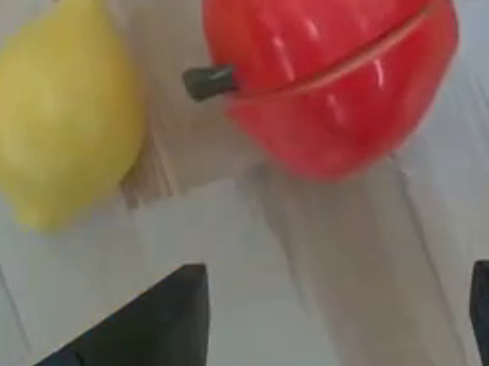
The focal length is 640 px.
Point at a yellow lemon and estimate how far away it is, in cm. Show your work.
Location: (53, 106)
Edges: (13, 36), (109, 195)
Size in pixels = sqrt((109 - 13)**2 + (195 - 36)**2) = 186 px
True size ~ 4.6 cm
Depth = focal length * true size / size in pixels = 640 * 4.6 / 186 = 15.8 cm
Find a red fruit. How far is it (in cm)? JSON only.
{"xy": [326, 45], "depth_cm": 13.5}
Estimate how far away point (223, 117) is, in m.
0.186
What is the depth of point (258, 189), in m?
0.186
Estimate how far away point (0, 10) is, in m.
0.191
